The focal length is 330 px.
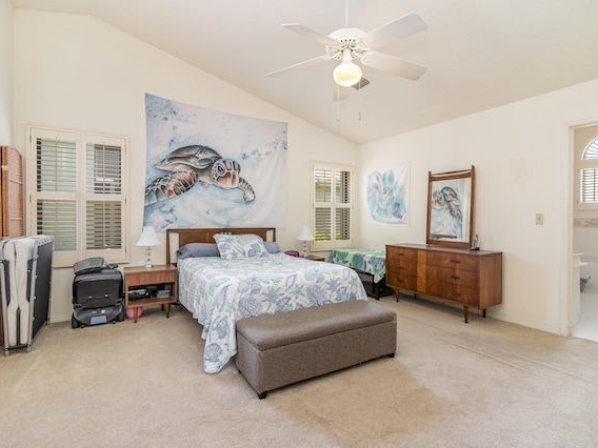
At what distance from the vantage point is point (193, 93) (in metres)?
4.71

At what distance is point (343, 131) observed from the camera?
565 cm

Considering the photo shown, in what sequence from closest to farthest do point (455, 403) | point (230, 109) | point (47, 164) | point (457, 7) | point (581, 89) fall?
point (455, 403) → point (457, 7) → point (581, 89) → point (47, 164) → point (230, 109)

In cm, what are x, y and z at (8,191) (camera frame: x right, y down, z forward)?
(-276, -31, 321)

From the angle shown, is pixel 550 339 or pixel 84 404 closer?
pixel 84 404

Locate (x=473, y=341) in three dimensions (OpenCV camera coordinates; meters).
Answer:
(1.73, 1.17, 3.23)

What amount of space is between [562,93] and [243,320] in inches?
151

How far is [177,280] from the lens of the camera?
162 inches

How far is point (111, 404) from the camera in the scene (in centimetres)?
219

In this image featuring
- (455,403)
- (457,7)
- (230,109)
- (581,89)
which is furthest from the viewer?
(230,109)

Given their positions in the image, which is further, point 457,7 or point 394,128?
point 394,128

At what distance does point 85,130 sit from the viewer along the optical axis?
13.3ft

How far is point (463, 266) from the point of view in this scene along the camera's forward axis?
12.4ft

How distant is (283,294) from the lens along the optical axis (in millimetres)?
2938

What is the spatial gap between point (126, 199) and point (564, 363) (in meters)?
4.93

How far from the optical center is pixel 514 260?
3.75 meters

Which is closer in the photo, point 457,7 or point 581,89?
point 457,7

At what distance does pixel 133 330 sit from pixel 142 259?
1084 millimetres

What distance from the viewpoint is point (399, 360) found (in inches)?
110

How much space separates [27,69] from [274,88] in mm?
2856

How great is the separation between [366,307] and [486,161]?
8.38 ft

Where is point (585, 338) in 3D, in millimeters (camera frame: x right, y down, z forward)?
(2921, 1163, 3279)

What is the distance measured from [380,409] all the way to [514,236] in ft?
9.10
